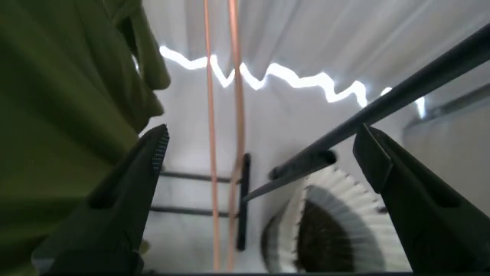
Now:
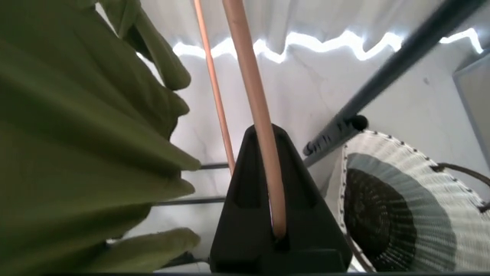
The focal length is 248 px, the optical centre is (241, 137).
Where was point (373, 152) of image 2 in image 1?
[329, 187]
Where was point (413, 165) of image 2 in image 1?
[361, 204]
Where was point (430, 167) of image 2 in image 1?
[376, 209]
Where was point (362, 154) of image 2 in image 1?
[319, 187]
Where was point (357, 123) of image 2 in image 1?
[329, 157]
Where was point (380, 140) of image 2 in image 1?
[339, 177]
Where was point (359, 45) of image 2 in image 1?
[331, 88]
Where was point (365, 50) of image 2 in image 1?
[335, 93]
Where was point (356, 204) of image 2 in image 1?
[305, 235]
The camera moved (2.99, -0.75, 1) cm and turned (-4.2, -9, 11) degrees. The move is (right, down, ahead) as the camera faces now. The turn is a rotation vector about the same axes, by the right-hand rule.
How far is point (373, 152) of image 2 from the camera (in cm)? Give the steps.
In image 1: (329, 187)
Lens distortion: small
Corrected for the turn = (329, 187) rotated by (4.2, 9, -11) degrees = (381, 149)
Disparity in x = 381 - 373 = 8 px, too small to triangulate
Estimated depth: about 74.1 cm
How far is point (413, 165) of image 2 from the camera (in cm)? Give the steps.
In image 1: (361, 204)
Lens distortion: small
Corrected for the turn = (361, 204) rotated by (4.2, 9, -11) degrees = (421, 161)
Disparity in x = 421 - 413 = 8 px, too small to triangulate
Estimated depth: about 67.8 cm
